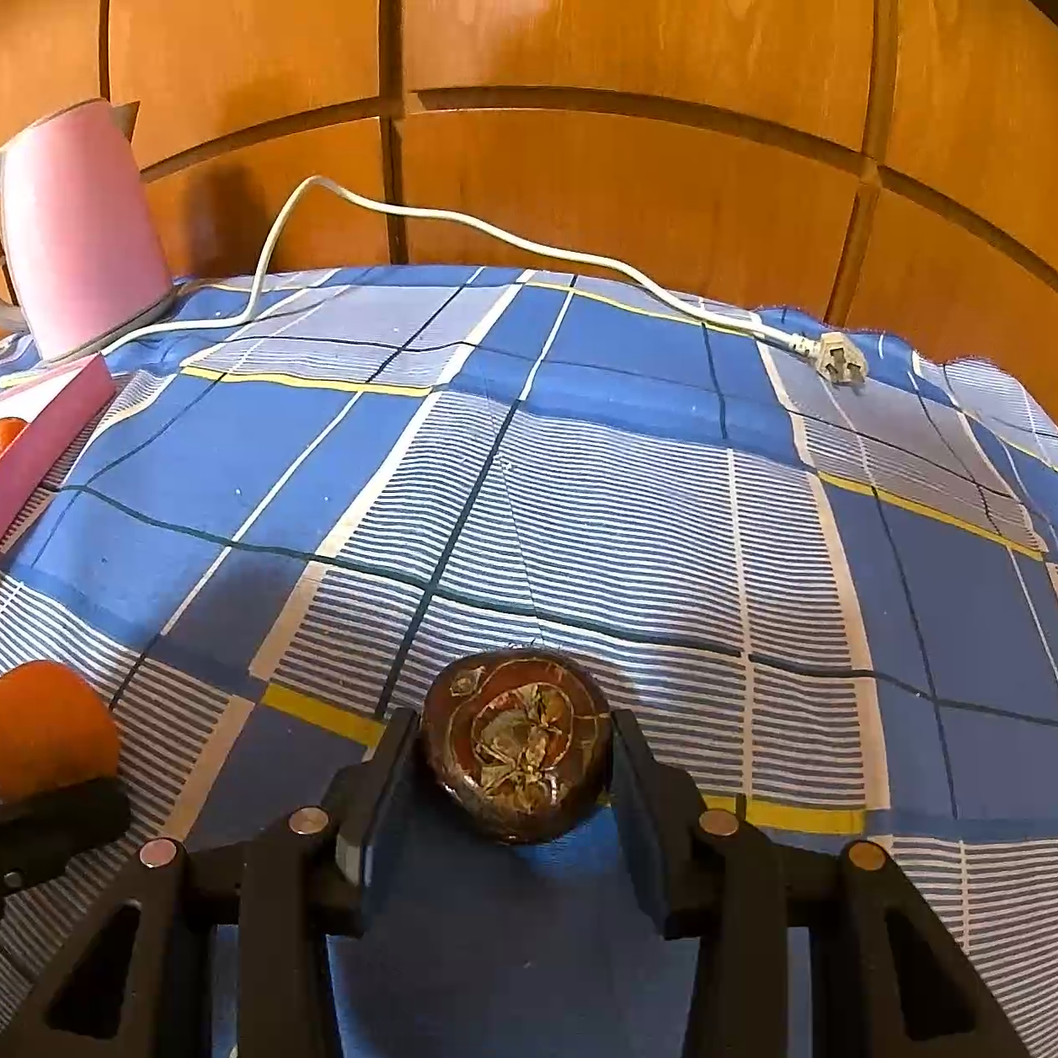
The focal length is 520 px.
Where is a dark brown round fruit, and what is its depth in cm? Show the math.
Location: (515, 729)
Edge pixels: (424, 745), (609, 745)
Apparent span = 609 - 424 = 185 px
True span: about 3.9 cm
Distance = focal length * true span / apparent span = 520 * 3.9 / 185 = 11.0 cm
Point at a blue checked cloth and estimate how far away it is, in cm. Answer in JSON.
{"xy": [881, 607], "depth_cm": 15.1}
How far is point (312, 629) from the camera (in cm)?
14.2
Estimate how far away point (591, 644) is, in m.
0.141
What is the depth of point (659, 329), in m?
0.287
